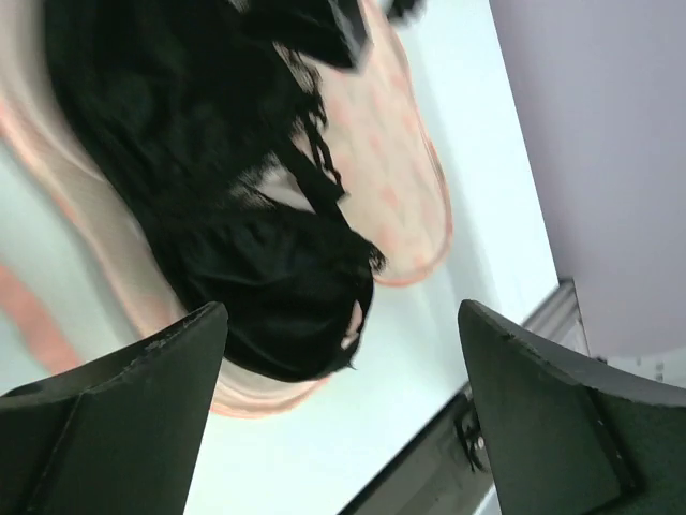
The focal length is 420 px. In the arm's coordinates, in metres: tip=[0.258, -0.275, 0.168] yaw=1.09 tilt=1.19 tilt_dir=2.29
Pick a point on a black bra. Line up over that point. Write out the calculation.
Black bra: pixel (184, 109)
Going straight down, the gripper lands at: (176, 318)
Offset right in the image ≈ -0.015 m
Offset up in the image ≈ 0.124 m
Image right, in the arm's axes = (cos(yaw), sin(yaw)) = (cos(1.09), sin(1.09)) = (0.462, 0.887)
Image up, in the arm's axes = (-sin(yaw), cos(yaw)) = (-0.887, 0.462)
Move = offset right · image right + offset up · image up = -0.015 · (0.462, 0.887) + 0.124 · (-0.887, 0.462) = (-0.117, 0.044) m
Goal = tip + move = (0.258, -0.275) + (-0.117, 0.044) = (0.141, -0.231) m
Distance to move = √((-0.117)² + 0.044²) = 0.125 m
Lined up already (within 0.02 m)? 0.125 ≥ 0.02, so no
